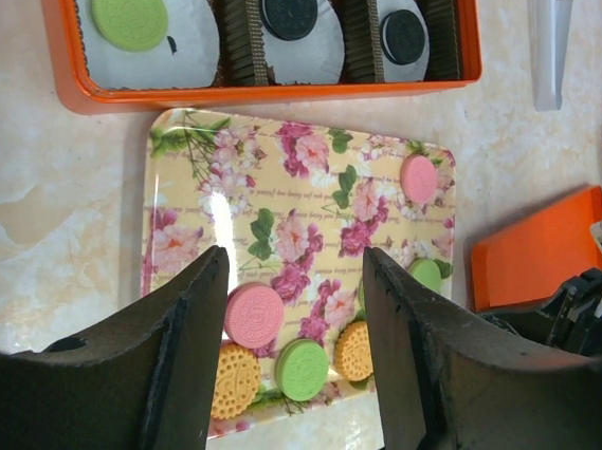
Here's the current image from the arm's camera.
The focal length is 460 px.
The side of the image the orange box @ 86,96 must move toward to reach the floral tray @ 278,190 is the right.
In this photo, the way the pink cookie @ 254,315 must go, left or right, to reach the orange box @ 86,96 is left.
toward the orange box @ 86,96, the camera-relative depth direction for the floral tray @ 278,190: closer
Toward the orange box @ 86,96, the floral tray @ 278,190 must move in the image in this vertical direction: up.
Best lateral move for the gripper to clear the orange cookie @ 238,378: right.
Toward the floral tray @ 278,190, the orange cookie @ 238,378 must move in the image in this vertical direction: up.
